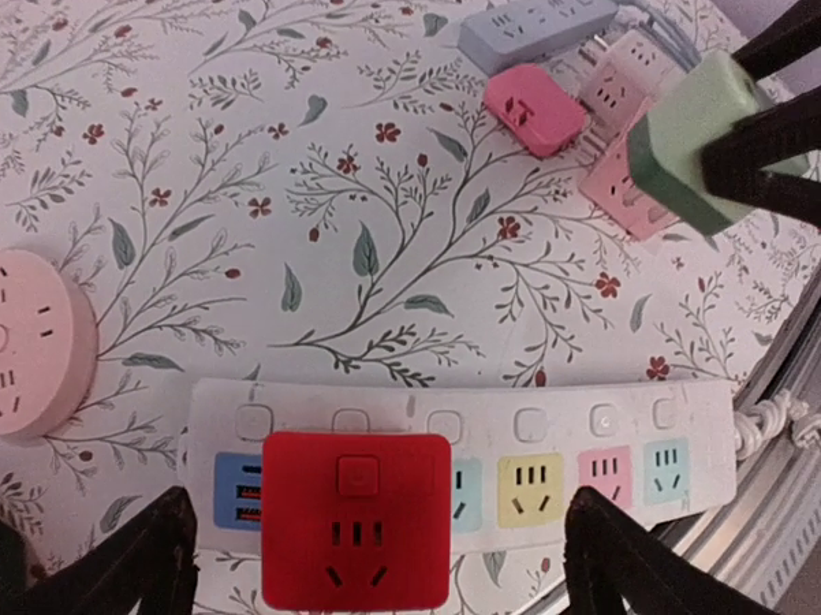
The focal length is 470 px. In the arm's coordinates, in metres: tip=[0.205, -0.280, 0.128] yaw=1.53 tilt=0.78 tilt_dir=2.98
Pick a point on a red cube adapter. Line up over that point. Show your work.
Red cube adapter: pixel (354, 504)
Going straight down, the gripper lands at: (365, 499)
Error right in the image ≈ -0.003 m
Error up in the image ≈ -0.002 m
Image right, in the arm's axes = (cos(yaw), sin(yaw)) = (cos(1.53), sin(1.53)) = (0.041, 0.999)
Image up, in the arm's axes = (-sin(yaw), cos(yaw)) = (-0.999, 0.041)
Move = error right * image right + error up * image up = -0.003 * (0.041, 0.999) + (-0.002) * (-0.999, 0.041) = (0.002, -0.003) m
New position = tip + move = (0.205, -0.280) + (0.002, -0.003) = (0.207, -0.283) m
Length of the move = sqrt(0.002^2 + (-0.003)^2) = 0.004 m
Lined up to begin with (within 0.02 m)? 0.004 < 0.02, so yes
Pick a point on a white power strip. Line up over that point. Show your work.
White power strip: pixel (652, 444)
Going straight down, the gripper lands at: (365, 499)
Error right in the image ≈ 0.156 m
Error up in the image ≈ 0.006 m
Image right, in the arm's axes = (cos(yaw), sin(yaw)) = (cos(1.53), sin(1.53)) = (0.041, 0.999)
Image up, in the arm's axes = (-sin(yaw), cos(yaw)) = (-0.999, 0.041)
Move = error right * image right + error up * image up = 0.156 * (0.041, 0.999) + 0.006 * (-0.999, 0.041) = (0.000, 0.156) m
New position = tip + move = (0.205, -0.280) + (0.000, 0.156) = (0.205, -0.124) m
Length of the move = sqrt(0.000^2 + 0.156^2) = 0.156 m
Lined up to begin with (within 0.02 m)? 0.156 >= 0.02, so no
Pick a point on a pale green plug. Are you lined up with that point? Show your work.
Pale green plug: pixel (719, 94)
Going straight down, the gripper lands at: (365, 499)
Error right in the image ≈ 0.081 m
Error up in the image ≈ 0.094 m
Image right, in the arm's axes = (cos(yaw), sin(yaw)) = (cos(1.53), sin(1.53)) = (0.041, 0.999)
Image up, in the arm's axes = (-sin(yaw), cos(yaw)) = (-0.999, 0.041)
Move = error right * image right + error up * image up = 0.081 * (0.041, 0.999) + 0.094 * (-0.999, 0.041) = (-0.091, 0.085) m
New position = tip + move = (0.205, -0.280) + (-0.091, 0.085) = (0.114, -0.195) m
Length of the move = sqrt((-0.091)^2 + 0.085^2) = 0.125 m
Lined up (within 0.02 m)? 0.125 >= 0.02, so no
